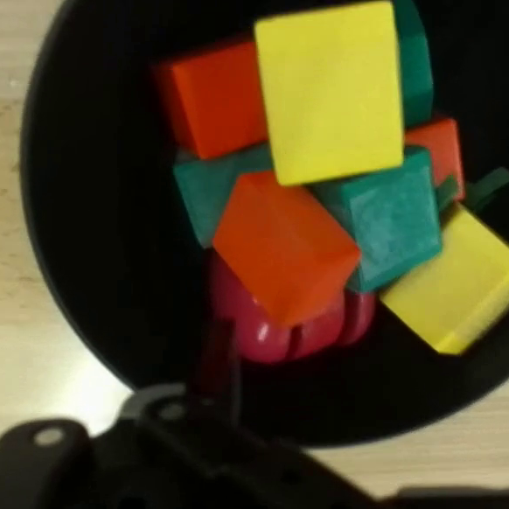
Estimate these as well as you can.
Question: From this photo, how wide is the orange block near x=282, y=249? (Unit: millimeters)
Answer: 42 millimeters

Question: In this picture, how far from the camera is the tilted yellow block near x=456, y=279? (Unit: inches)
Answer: 8.1 inches

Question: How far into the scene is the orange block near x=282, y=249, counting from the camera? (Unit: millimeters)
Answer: 174 millimeters

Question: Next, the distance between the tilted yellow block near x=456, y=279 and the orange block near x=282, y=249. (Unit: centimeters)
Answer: 6.4 centimeters

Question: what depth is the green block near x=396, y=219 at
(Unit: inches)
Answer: 7.2 inches

